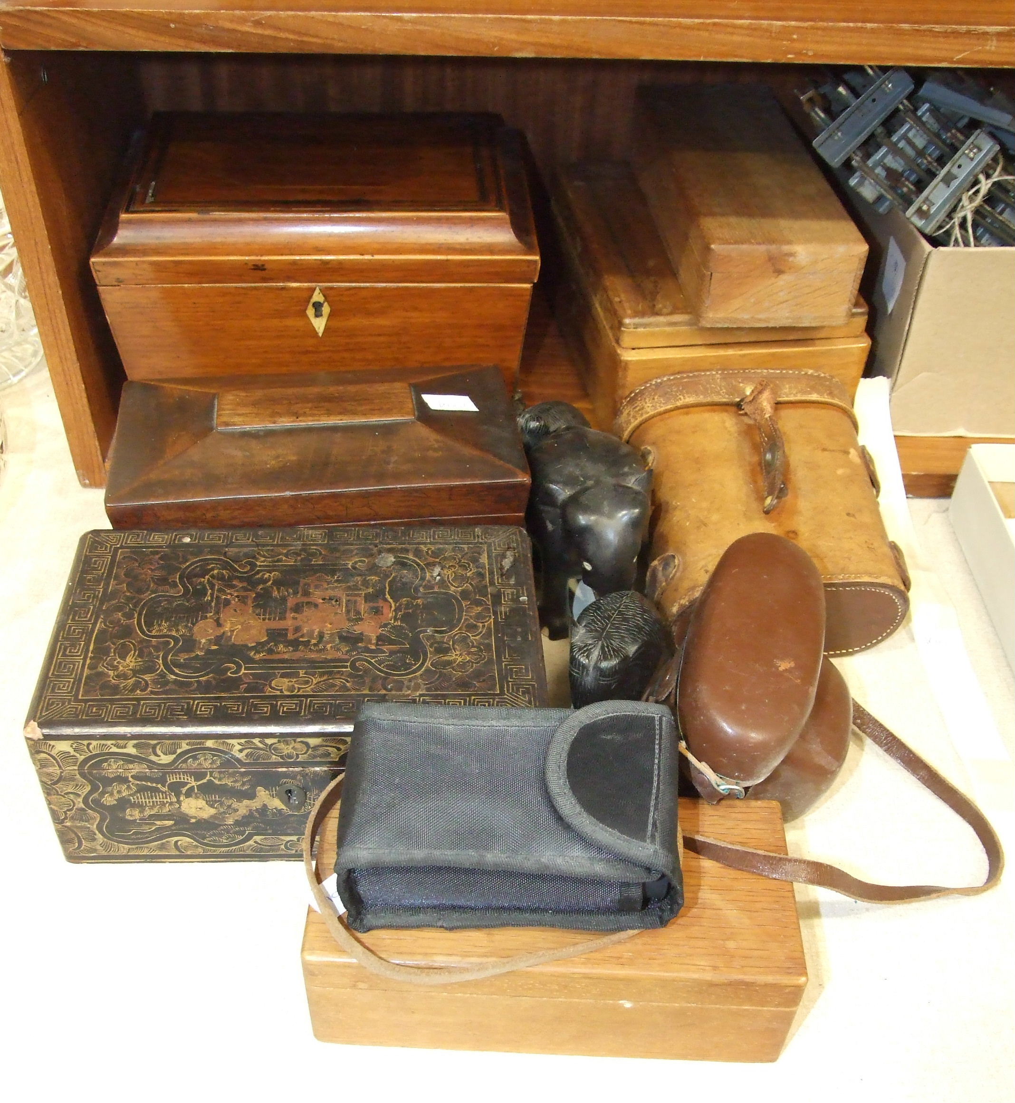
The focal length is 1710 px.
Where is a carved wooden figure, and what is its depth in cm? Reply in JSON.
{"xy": [583, 506], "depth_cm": 93.1}
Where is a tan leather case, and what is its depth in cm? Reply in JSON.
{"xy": [738, 492], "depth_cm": 94.9}
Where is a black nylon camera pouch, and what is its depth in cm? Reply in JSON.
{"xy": [511, 817], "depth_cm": 75.7}
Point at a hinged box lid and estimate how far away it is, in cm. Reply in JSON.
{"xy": [286, 631], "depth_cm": 85.4}
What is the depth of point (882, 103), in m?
0.996
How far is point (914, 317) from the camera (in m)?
1.014
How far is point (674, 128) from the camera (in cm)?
106.7
